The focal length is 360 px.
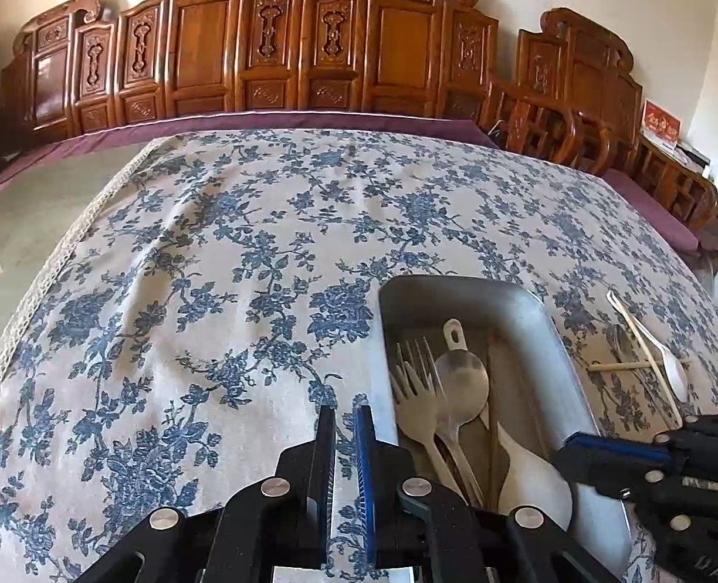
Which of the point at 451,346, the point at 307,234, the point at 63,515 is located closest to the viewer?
the point at 63,515

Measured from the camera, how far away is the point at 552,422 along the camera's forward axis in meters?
0.21

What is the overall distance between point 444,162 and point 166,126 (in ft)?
3.08

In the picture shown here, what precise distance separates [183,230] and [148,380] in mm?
185

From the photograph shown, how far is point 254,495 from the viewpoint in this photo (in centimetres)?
7.2

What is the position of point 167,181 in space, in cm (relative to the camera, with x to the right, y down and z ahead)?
(-25.8, -15.6, 42.7)

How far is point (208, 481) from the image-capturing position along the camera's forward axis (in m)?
0.17

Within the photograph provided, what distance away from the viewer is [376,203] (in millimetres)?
416

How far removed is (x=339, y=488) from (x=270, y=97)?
126.2cm

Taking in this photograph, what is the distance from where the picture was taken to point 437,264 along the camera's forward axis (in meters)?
0.34

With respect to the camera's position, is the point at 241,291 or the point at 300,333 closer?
the point at 300,333

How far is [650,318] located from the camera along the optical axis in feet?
1.09

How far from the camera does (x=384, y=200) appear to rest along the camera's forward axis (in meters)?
0.42

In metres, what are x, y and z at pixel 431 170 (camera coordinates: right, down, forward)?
(0.109, -0.183, 0.518)

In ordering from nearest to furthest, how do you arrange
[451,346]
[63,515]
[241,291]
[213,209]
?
[63,515]
[451,346]
[241,291]
[213,209]

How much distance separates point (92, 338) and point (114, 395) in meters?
0.07

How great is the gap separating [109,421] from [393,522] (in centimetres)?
21.0

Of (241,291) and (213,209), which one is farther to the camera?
(213,209)

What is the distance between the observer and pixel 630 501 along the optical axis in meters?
0.09

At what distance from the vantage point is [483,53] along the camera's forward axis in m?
1.08

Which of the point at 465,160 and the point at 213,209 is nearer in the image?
the point at 213,209

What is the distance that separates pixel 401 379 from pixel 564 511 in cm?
13.0

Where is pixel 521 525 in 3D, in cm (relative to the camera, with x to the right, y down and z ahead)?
(3.6, 4.9, 6.0)
